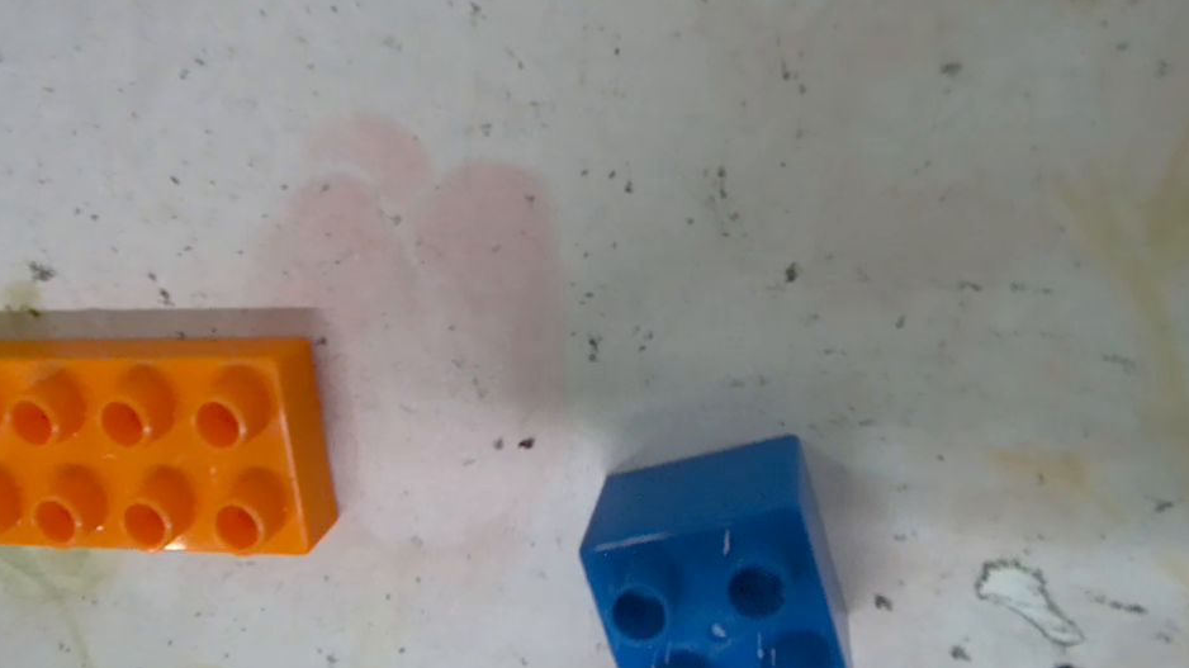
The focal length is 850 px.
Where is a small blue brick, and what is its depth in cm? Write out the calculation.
Position in the image: (702, 546)
Edge pixels: (604, 627), (833, 576)
Span in the image = √((833 - 604)² + (627 - 576)²) = 235 px
Real span ≈ 3.1 cm
Distance from the camera = focal length × real span / span in the image = 850 × 3.1 / 235 = 11.2 cm
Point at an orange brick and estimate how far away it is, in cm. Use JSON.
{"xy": [110, 441], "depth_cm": 13.1}
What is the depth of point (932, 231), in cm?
12.0
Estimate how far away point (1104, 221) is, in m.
0.116
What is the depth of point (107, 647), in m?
0.161
